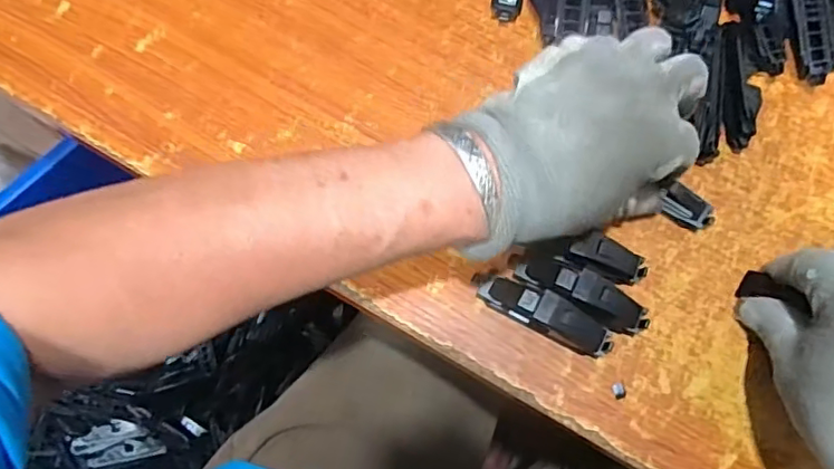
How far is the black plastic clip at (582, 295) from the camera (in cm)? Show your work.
Endpoints: (521, 257), (647, 328)
Real size ≈ 8.0 cm
Size in pixels = sqrt((647 - 521)^2 + (328 - 257)^2) = 145 px
Focal length ≈ 640 px
Depth = focal length * real size / size in pixels = 640 * 8.0 / 145 = 35.3 cm
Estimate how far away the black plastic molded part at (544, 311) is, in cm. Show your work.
Endpoints: (482, 281), (611, 345)
Real size ≈ 7.9 cm
Size in pixels = sqrt((611 - 482)^2 + (345 - 281)^2) = 144 px
Depth = focal length * real size / size in pixels = 640 * 7.9 / 144 = 35.1 cm
